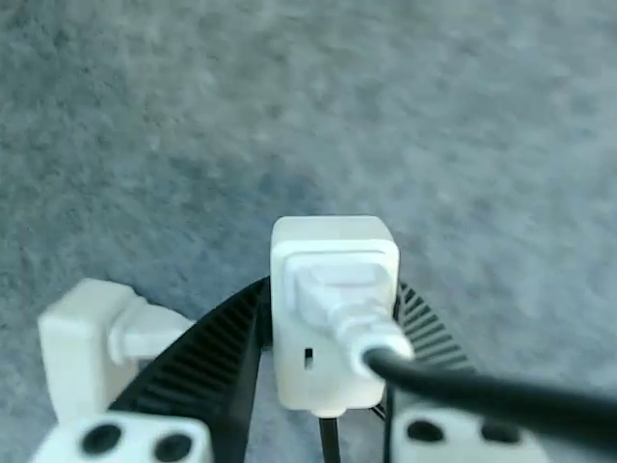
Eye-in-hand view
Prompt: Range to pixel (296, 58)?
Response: 138 mm

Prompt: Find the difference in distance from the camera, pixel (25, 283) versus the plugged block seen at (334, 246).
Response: 73 mm

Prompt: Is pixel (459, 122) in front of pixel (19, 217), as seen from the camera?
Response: yes

